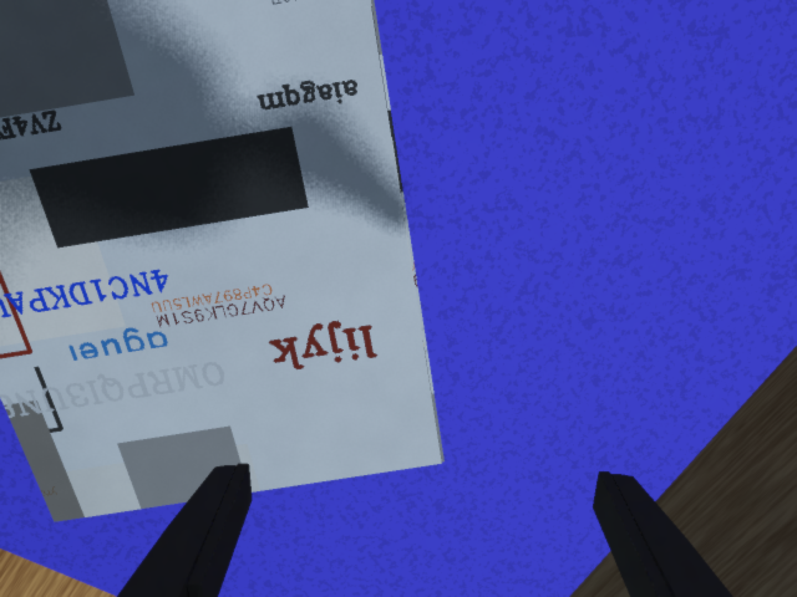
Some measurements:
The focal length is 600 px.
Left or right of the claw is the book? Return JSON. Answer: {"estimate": "left"}
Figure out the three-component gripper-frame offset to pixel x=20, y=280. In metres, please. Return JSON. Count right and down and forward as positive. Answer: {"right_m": -0.140, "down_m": -0.001, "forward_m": 0.108}
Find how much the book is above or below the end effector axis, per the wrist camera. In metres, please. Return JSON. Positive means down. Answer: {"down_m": -0.011}
